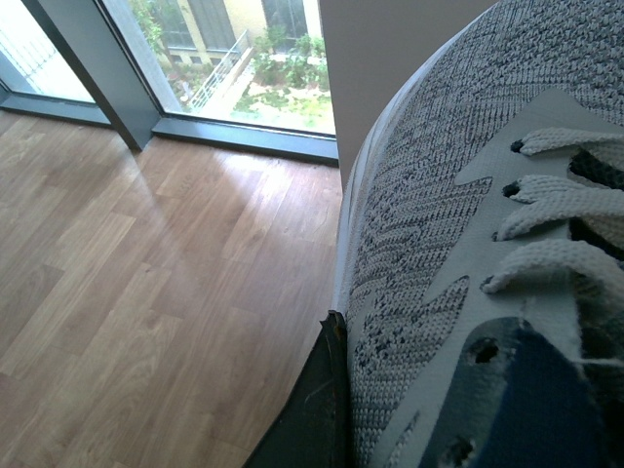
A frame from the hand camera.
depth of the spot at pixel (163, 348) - 92.2 centimetres
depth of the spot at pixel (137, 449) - 80.1 centimetres
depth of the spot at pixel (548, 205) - 7.0 centimetres
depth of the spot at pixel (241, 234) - 108.4 centimetres
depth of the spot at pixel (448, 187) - 8.7 centimetres
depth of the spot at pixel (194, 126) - 135.1 centimetres
